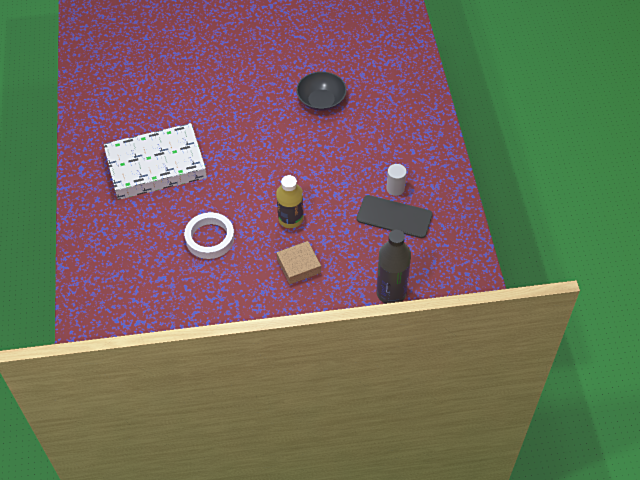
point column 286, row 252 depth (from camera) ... 211 cm
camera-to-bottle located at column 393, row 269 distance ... 196 cm
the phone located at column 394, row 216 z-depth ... 218 cm
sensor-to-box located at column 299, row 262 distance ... 209 cm
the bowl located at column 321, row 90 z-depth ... 240 cm
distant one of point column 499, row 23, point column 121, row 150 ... Point column 499, row 23
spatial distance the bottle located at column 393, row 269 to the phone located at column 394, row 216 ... 25 cm
